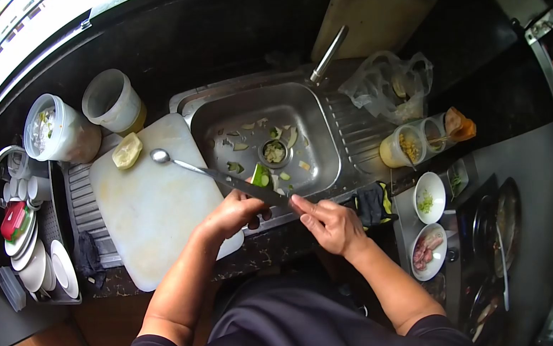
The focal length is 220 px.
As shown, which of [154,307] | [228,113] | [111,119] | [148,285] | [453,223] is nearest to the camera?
[154,307]

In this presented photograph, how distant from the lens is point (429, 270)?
0.51 m

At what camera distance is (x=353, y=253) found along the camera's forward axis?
1.254 ft

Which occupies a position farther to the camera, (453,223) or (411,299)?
(453,223)

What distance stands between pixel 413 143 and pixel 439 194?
18.9 cm

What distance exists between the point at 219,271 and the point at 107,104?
1.850 feet

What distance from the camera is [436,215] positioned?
0.55m

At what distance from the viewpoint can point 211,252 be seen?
38.1cm

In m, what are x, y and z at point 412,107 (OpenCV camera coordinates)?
(0.433, -0.203, 0.574)

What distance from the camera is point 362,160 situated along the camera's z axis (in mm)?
646

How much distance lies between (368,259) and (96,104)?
29.90 inches

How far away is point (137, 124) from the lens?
0.51 meters

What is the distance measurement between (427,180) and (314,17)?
1.958ft

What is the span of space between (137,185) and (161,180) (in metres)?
0.07

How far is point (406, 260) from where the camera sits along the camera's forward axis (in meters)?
0.56

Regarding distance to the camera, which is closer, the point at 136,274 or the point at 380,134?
the point at 136,274

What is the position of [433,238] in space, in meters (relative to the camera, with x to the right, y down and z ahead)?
(0.498, 0.213, 0.540)

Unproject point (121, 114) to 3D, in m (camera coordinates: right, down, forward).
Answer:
(-0.368, -0.135, 0.410)

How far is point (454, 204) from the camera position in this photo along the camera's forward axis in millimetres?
504

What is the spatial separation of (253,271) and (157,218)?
11.24 inches

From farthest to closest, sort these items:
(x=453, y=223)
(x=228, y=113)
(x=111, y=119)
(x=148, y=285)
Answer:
(x=228, y=113) → (x=453, y=223) → (x=148, y=285) → (x=111, y=119)

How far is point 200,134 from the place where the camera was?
719mm
